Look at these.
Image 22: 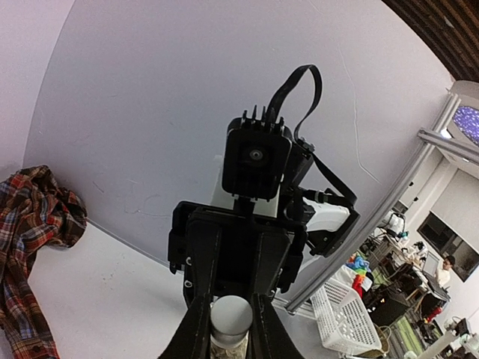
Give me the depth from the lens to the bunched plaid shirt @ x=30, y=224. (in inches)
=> 17.4
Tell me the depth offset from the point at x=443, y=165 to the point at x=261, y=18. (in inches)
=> -146.5
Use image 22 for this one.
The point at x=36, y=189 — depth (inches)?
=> 19.9
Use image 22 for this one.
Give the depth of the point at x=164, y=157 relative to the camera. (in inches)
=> 25.3
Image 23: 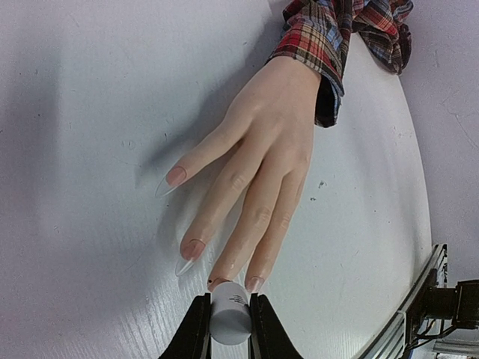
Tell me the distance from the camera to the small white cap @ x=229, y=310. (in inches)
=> 3.0
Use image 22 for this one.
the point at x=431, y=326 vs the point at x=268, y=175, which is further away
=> point at x=431, y=326
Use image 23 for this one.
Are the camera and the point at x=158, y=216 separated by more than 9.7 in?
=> No
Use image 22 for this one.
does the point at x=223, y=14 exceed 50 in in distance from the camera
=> No
